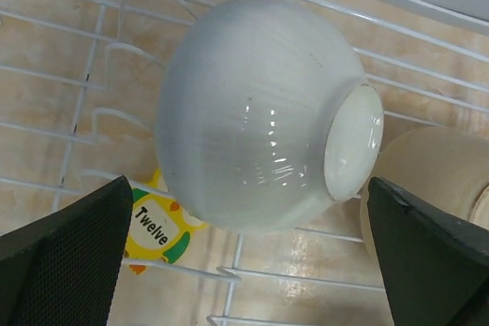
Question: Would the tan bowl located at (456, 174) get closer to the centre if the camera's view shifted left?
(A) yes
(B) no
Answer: B

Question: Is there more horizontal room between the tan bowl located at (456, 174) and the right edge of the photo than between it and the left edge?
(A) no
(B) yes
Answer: A

